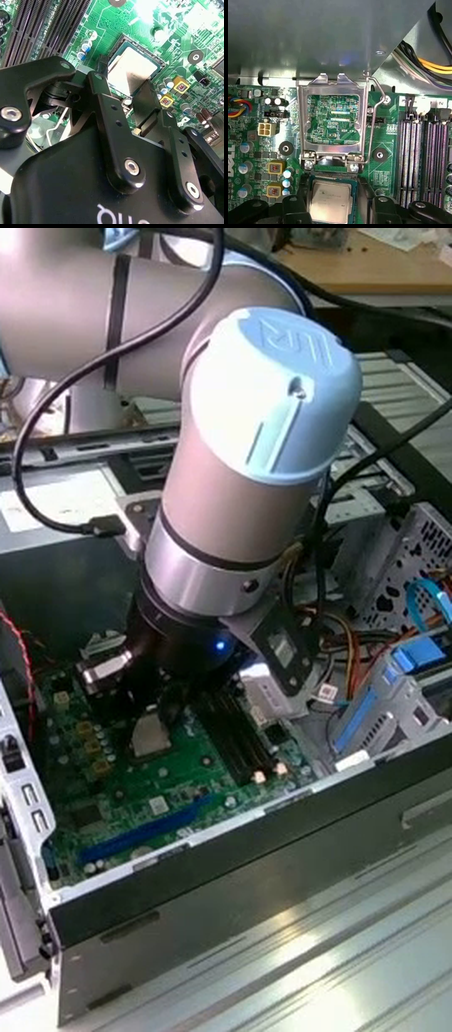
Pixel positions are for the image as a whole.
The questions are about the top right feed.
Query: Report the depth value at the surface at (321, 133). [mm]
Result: The depth is 163 mm.
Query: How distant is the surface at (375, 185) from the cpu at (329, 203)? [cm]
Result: It's about 3.8 cm.
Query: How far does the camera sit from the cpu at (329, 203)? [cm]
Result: It's roughly 15.5 cm from the lens.
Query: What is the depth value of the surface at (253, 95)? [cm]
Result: Looks like 16.2 cm.
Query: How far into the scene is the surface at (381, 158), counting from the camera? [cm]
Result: Roughly 16.3 cm.
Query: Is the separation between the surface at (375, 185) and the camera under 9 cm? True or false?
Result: False.
